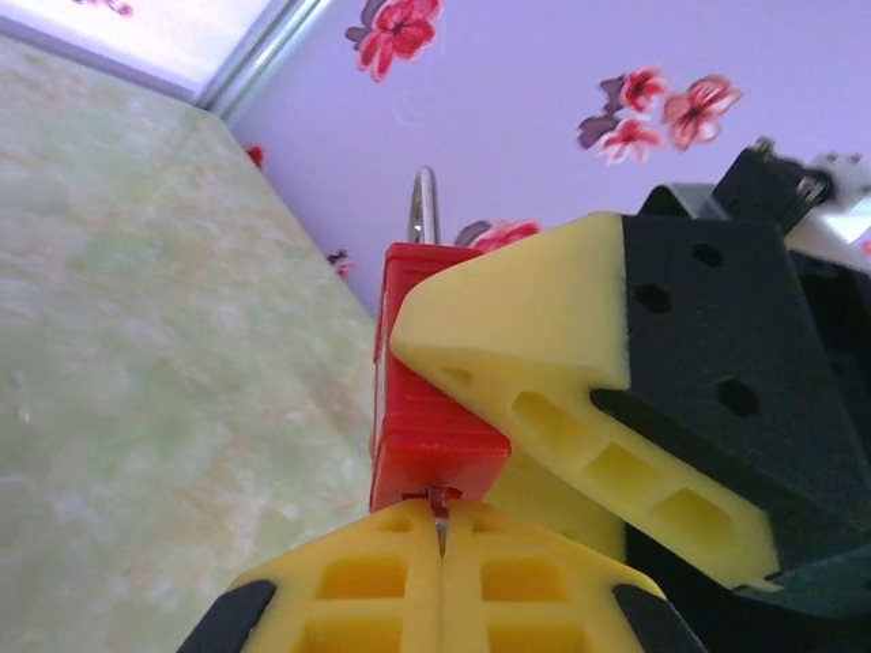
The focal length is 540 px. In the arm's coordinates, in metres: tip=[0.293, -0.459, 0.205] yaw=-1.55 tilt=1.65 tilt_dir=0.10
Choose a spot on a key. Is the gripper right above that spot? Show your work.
Key: at (437, 501)
Where the gripper would land: (441, 493)
Error right in the picture ≈ -0.004 m
Error up in the picture ≈ -0.007 m
Picture right, in the arm's axes = (cos(yaw), sin(yaw)) = (cos(-1.55), sin(-1.55)) = (0.021, -1.000)
Picture up, in the arm's axes = (-sin(yaw), cos(yaw)) = (1.000, 0.021)
Move = error right × picture right + error up × picture up = -0.004 × (0.021, -1.000) + (-0.007) × (1.000, 0.021) = (-0.007, 0.004) m
Goal = tip + move = (0.293, -0.459) + (-0.007, 0.004) = (0.286, -0.455) m
Length of the move = √((-0.007)² + 0.004²) = 0.008 m
Lined up (within 0.02 m)? 0.008 < 0.02, so yes
